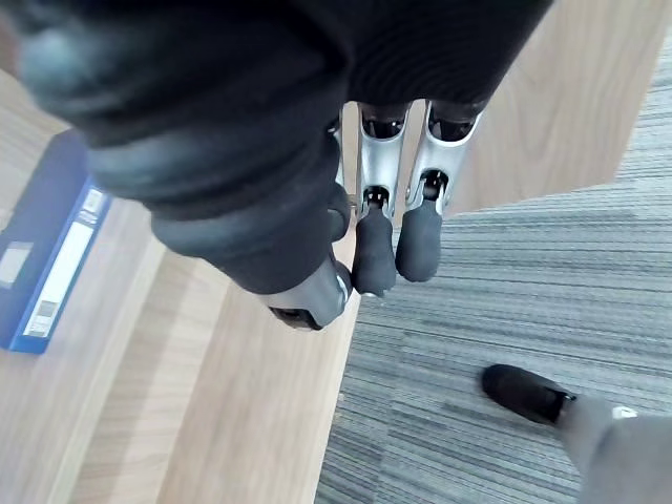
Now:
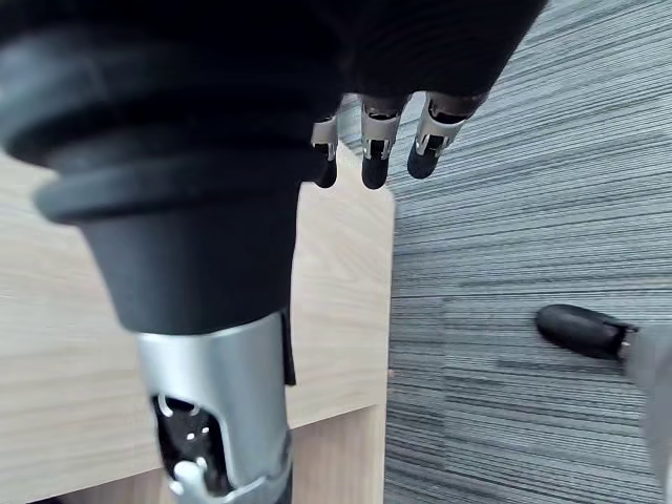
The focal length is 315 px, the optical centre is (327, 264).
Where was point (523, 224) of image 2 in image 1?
[490, 274]
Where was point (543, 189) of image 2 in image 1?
[514, 245]
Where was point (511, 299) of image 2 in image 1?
[467, 345]
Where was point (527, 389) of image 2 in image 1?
[467, 437]
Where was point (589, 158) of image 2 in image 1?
[562, 224]
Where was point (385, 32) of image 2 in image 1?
on the gripper
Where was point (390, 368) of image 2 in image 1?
[341, 391]
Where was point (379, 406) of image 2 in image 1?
[322, 429]
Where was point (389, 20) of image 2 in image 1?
on the gripper
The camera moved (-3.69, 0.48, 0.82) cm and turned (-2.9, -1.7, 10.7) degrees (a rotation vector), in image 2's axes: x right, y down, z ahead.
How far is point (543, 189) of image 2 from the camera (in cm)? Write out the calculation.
In image 1: (514, 245)
Lens distortion: small
With the camera's turn undone = (514, 245) rotated by (2.9, 1.7, -10.7) degrees = (520, 192)
Shift in x = 520 - 543 = -23 px
Pixels from centre = 520 - 327 = 193 px
Depth = (focal length * move right - pixels from centre * move ahead) / shift = (315 * (-3.69) - 193 * 0.82) / (-23) = (-1162.35 - 158.26) / (-23) = -1320.61 / (-23) = 57.4 cm
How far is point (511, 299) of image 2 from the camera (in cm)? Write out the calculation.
In image 1: (467, 345)
Lens distortion: small
With the camera's turn undone = (467, 345) rotated by (2.9, 1.7, -10.7) degrees = (488, 301)
Shift in x = 488 - 511 = -23 px
Pixels from centre = 488 - 327 = 161 px
Depth = (focal length * move right - pixels from centre * move ahead) / shift = (315 * (-3.69) - 161 * 0.82) / (-23) = (-1162.35 - 132.02) / (-23) = -1294.37 / (-23) = 56.3 cm
